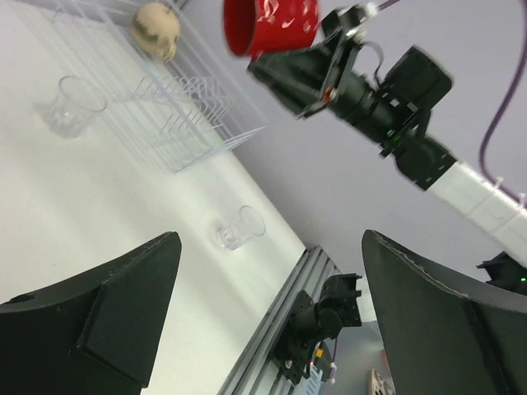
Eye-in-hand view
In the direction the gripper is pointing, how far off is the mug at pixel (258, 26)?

About 25.9 cm

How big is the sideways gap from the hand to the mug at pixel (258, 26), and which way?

Left by 1.2 cm

